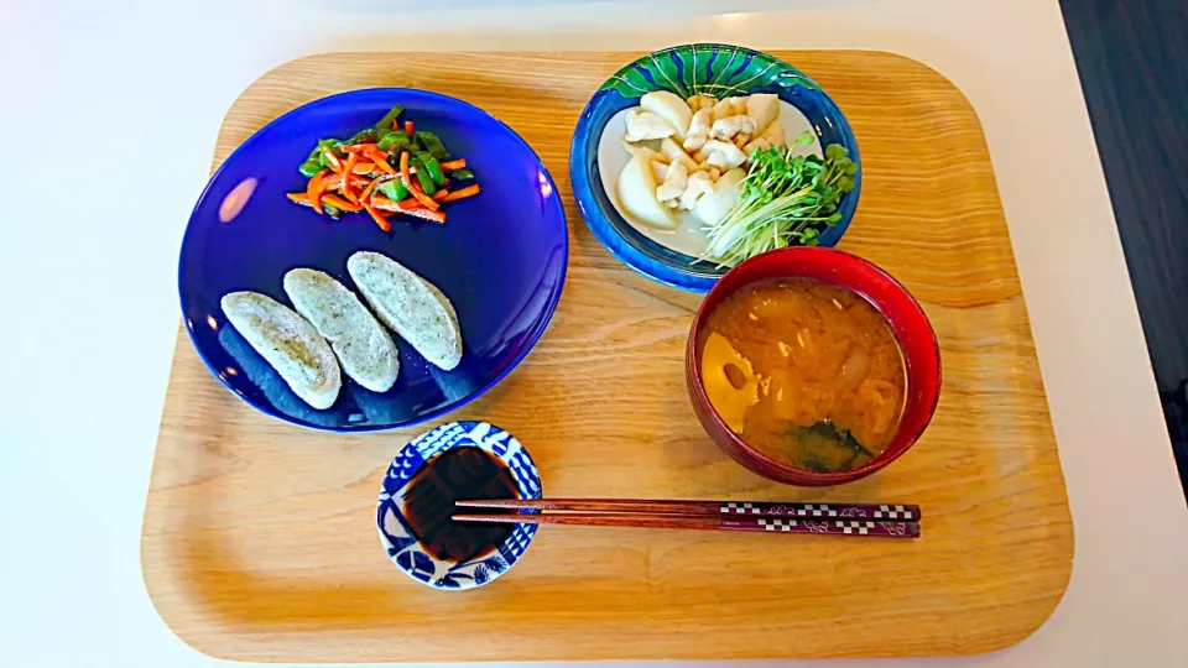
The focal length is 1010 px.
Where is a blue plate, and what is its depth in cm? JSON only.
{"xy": [453, 255], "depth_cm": 53.7}
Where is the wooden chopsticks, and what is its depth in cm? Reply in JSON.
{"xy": [707, 513], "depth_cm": 47.5}
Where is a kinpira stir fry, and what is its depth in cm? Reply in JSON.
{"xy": [385, 175], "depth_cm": 53.7}
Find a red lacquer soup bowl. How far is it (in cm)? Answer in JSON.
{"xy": [875, 295], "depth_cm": 46.4}
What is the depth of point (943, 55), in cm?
62.2
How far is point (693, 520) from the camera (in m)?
0.474
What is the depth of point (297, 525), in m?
0.485
